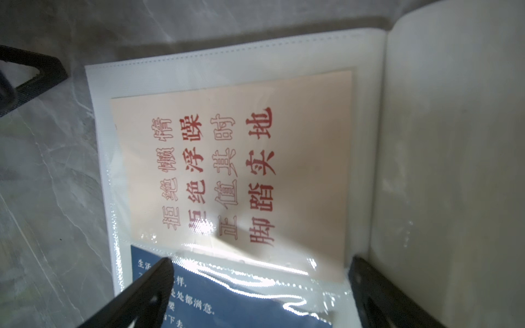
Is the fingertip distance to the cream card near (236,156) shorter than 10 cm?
Yes.
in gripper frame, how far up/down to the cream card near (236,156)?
Up: 5.0 cm.
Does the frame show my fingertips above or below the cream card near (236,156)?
Below.
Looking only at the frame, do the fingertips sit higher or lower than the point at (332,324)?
Higher.
